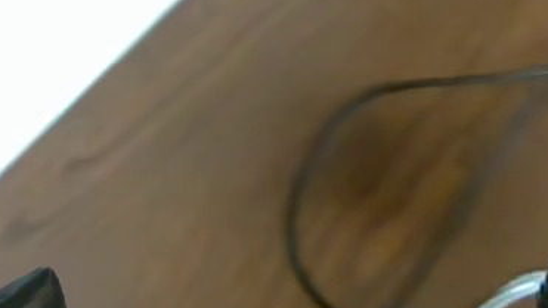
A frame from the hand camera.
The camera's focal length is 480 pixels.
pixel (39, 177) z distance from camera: 18 inches
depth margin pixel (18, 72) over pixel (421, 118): 5 inches
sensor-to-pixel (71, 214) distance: 17 inches
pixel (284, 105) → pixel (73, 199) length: 8 inches
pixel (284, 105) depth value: 15 inches
